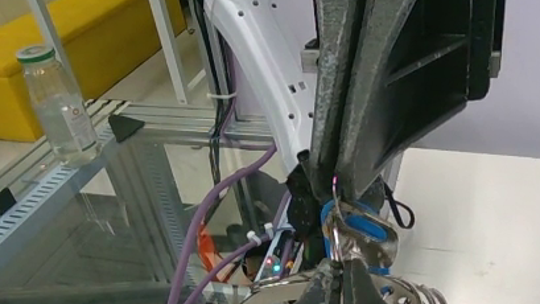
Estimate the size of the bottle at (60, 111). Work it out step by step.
Actual size: about 17.0 cm
Edge pixels: (36, 46), (81, 164)
Apparent size = sqrt((81 - 36)^2 + (164 - 46)^2) = 126 px
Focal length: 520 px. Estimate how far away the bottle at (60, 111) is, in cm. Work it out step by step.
Distance from the camera = focal length * actual size / apparent size = 520 * 17.0 / 126 = 70.2 cm
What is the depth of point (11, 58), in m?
2.287
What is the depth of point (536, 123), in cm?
74.6
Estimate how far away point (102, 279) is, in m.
0.811
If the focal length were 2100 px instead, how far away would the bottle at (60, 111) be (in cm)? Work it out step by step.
Distance from the camera = focal length * actual size / apparent size = 2100 * 17.0 / 126 = 283.3 cm
